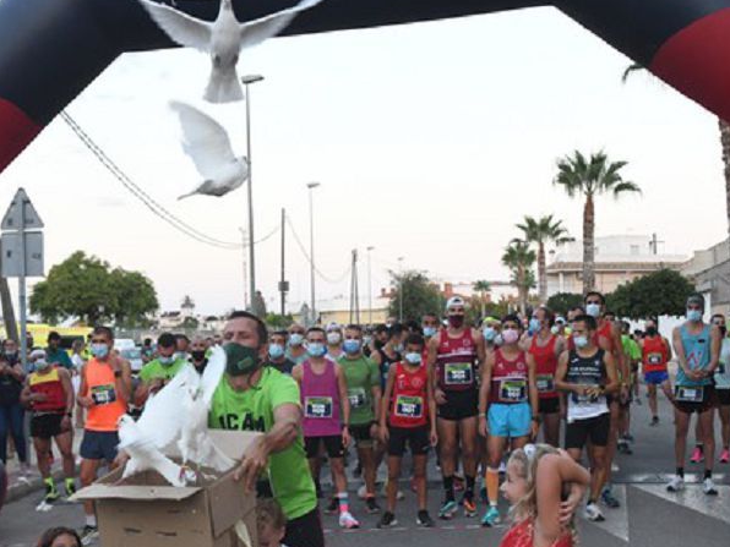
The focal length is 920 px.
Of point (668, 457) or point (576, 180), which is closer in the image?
point (668, 457)

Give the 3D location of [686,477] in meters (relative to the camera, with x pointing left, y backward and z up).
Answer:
(-3.38, -9.92, -2.17)

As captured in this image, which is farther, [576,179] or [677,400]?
[576,179]

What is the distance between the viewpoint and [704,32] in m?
7.15

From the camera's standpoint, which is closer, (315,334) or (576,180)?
(315,334)

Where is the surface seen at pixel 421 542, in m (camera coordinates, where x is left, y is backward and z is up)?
(-0.47, -7.58, -2.23)

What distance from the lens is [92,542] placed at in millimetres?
7911

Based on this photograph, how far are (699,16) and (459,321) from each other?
3.42 metres

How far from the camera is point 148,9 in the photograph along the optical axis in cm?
498

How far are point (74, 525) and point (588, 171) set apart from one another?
37279 millimetres

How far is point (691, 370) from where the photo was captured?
9078 mm

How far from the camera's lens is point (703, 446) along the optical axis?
932cm

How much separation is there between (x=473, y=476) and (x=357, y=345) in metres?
1.78

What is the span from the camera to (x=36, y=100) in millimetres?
7589

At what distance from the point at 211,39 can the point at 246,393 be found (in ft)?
6.89

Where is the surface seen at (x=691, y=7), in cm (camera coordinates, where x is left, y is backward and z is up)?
(-240, -717, 195)

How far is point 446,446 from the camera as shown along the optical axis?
873 centimetres

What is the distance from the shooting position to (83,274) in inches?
3048

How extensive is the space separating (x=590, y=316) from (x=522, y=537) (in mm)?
5850

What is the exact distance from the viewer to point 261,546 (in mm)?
3796

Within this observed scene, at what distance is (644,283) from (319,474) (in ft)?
143

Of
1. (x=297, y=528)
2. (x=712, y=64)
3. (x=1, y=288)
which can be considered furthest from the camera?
(x=1, y=288)

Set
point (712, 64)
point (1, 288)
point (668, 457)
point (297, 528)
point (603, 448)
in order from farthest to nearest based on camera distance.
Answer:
point (1, 288) → point (668, 457) → point (603, 448) → point (712, 64) → point (297, 528)
